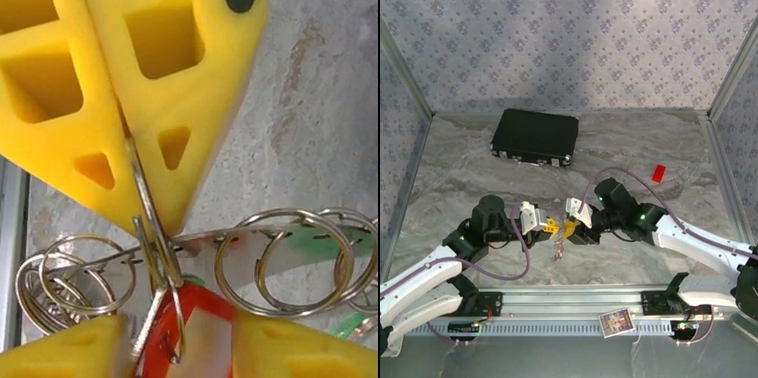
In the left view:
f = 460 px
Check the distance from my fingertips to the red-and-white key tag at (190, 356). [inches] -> About 0.2in.
